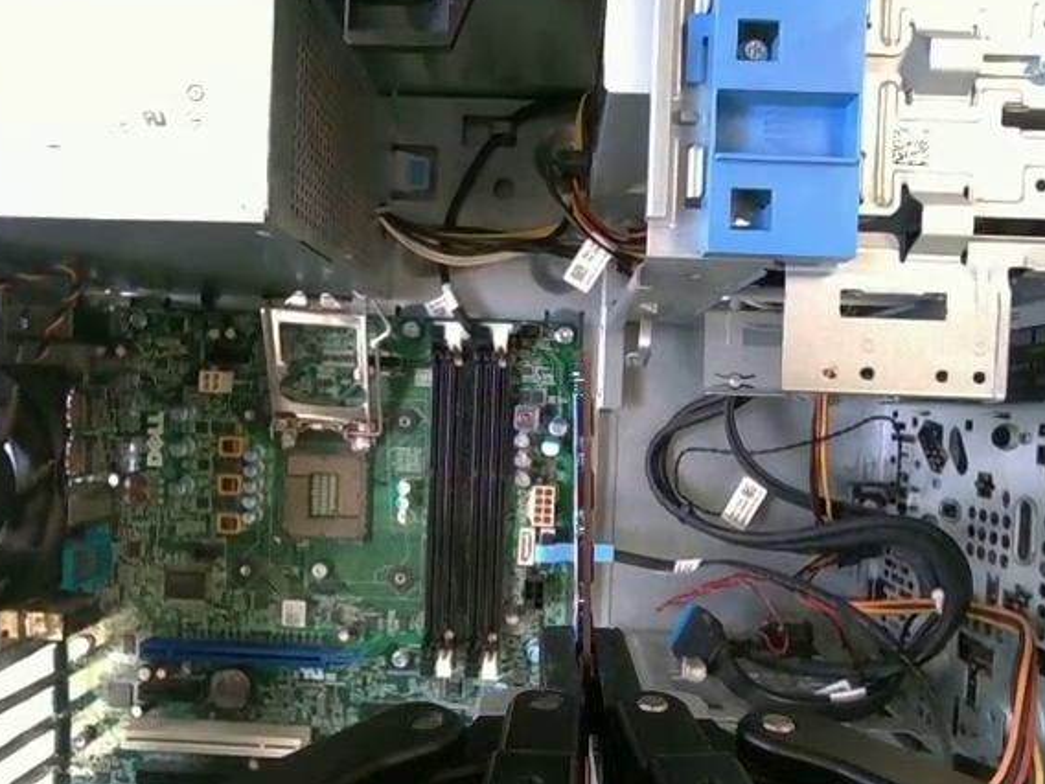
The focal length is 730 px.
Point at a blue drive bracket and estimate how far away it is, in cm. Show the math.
Pixel: (775, 57)
Edge pixels: (711, 114), (860, 119)
Span in pixels = √((860 - 711)² + (119 - 114)²) = 149 px
Actual span ≈ 3.8 cm
Distance = focal length · actual span / span in pixels = 730 · 3.8 / 149 = 18.6 cm
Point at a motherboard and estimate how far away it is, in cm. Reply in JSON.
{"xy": [341, 486], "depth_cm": 34.5}
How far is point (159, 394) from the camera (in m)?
0.348
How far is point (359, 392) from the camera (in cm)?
34.4
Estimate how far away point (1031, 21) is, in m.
0.194
